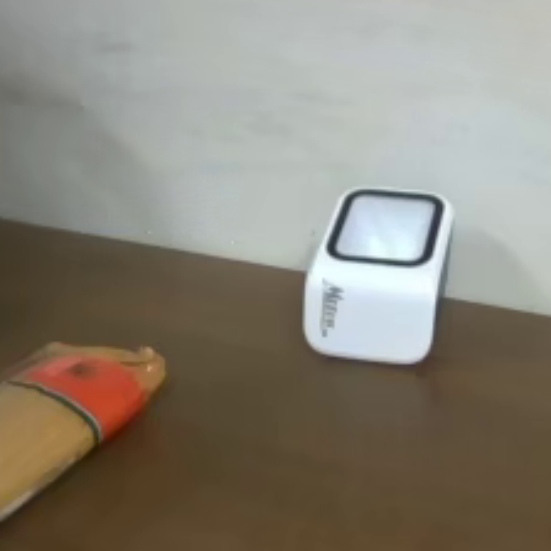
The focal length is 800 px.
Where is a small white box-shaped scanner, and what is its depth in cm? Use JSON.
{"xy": [377, 271], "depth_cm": 53.5}
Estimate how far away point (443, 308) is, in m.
0.637
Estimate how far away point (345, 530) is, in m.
0.394
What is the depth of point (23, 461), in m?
0.392
